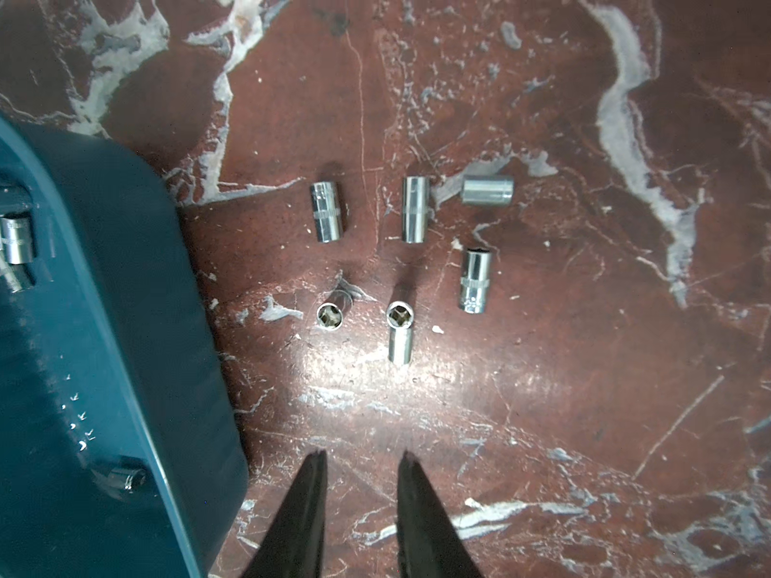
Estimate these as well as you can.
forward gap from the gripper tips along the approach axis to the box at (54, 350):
115 mm
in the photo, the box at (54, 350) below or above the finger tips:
above
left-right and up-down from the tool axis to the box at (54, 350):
210 mm left and 49 mm down
